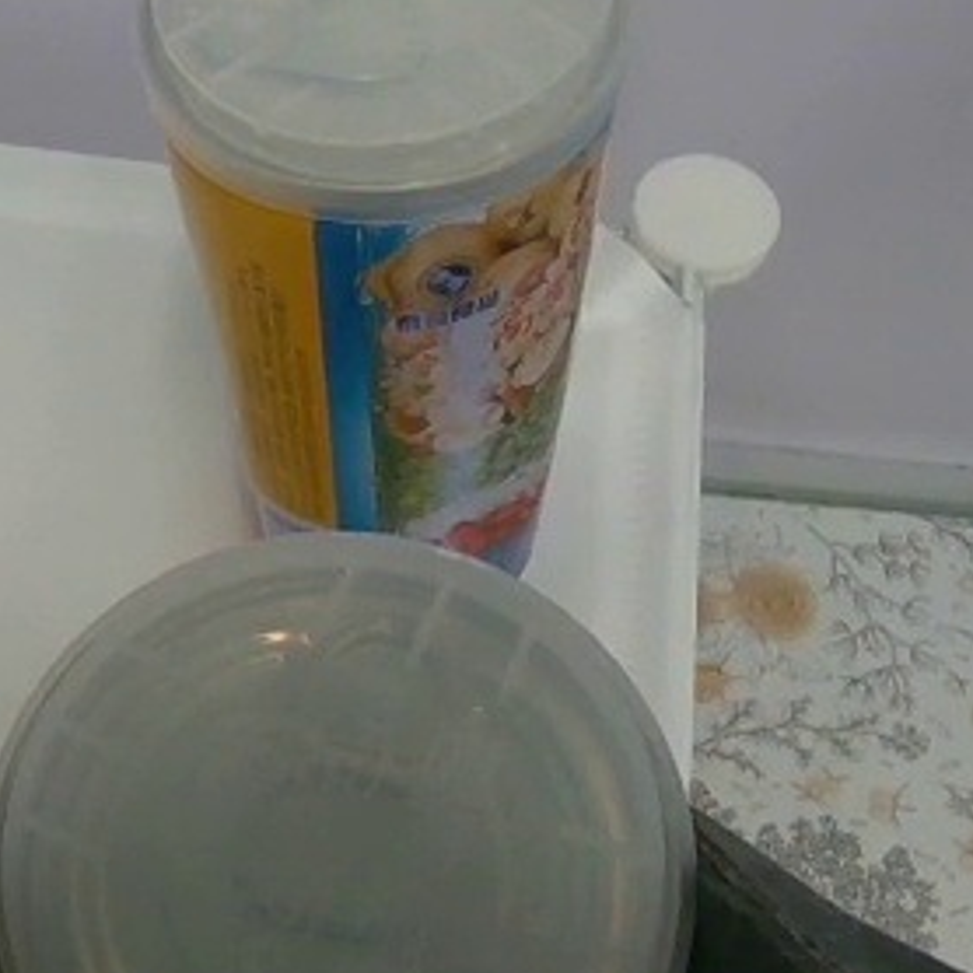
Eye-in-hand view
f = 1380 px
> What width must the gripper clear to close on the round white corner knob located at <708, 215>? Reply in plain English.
Around 3.5 cm, I'd say.
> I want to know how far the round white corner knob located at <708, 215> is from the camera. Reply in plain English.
32.7 cm, roughly.
